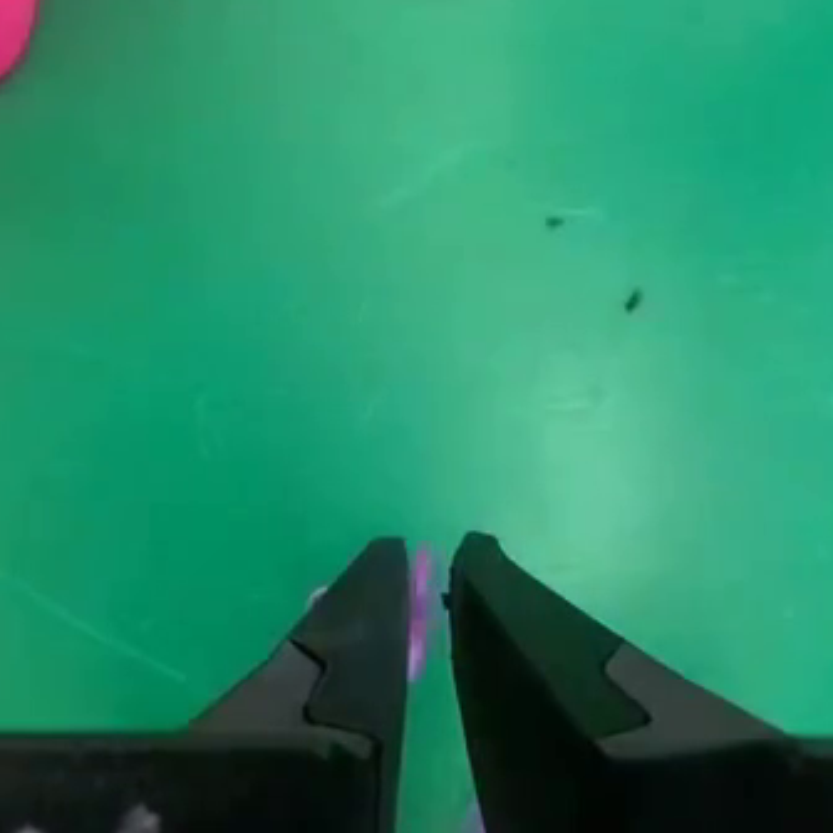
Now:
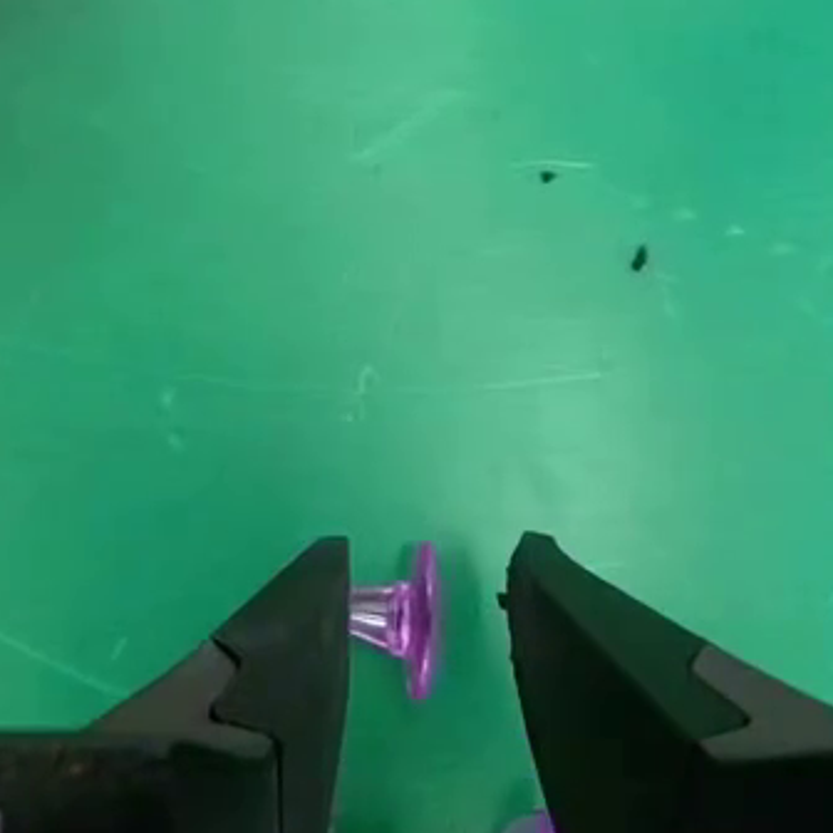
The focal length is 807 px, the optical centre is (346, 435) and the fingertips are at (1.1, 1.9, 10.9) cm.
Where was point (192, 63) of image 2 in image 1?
[246, 104]
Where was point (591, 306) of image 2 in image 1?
[587, 341]
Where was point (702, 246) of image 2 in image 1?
[694, 292]
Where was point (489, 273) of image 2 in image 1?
[498, 308]
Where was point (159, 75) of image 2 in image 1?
[216, 114]
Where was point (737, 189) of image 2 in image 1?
[729, 240]
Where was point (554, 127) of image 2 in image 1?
[566, 177]
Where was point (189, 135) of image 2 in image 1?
[240, 170]
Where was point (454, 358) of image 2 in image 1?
[461, 382]
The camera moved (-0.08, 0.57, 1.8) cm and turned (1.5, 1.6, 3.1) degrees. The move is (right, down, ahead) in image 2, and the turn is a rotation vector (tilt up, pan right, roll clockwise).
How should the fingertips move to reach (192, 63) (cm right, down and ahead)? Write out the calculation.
Same point in image 1: (246, 104)
Lens distortion: small
Corrected for the turn = (246, 104) rotated by (-1.5, -1.6, -3.1) degrees = (207, 134)
Shift in y = 134 - 63 = 71 px
Pixels from centre = 134 - 435 = -301 px
Depth = (focal length * move down - pixels from centre * move ahead) / shift = (807 * 0.57 - (-301) * 1.8) / 71 = (459.99 - (-541.8)) / 71 = 1001.79 / 71 = 14.1 cm
Right of the camera = (x - centre x) * depth / focal length = (192 - 346) * 14.1 / 807 = -2.7 cm
Down from the camera = (y - centre y) * depth / focal length = (63 - 435) * 14.1 / 807 = -6.5 cm
Offset = (right, down, depth) - fingertips = (-2.7, -6.5, 14.1) - (1.1, 1.9, 10.9) = (-3.8, -8.4, 3.2) cm
Between the fingers? no
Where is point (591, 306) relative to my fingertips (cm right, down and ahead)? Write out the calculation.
Same point in image 1: (587, 341)
Lens distortion: small
Corrected for the turn = (587, 341) rotated by (-1.5, -1.6, -3.1) degrees = (557, 351)
Shift in y = 351 - 306 = 45 px
Pixels from centre = 351 - 435 = -84 px
Depth = (focal length * move down - pixels from centre * move ahead) / shift = (807 * 0.57 - (-84) * 1.8) / 45 = (459.99 - (-151.2)) / 45 = 611.19 / 45 = 13.6 cm
Right of the camera = (x - centre x) * depth / focal length = (591 - 346) * 13.6 / 807 = 4.1 cm
Down from the camera = (y - centre y) * depth / focal length = (306 - 435) * 13.6 / 807 = -2.2 cm
Offset = (right, down, depth) - fingertips = (4.1, -2.2, 13.6) - (1.1, 1.9, 10.9) = (3.0, -4.1, 2.7) cm
Between the fingers? no
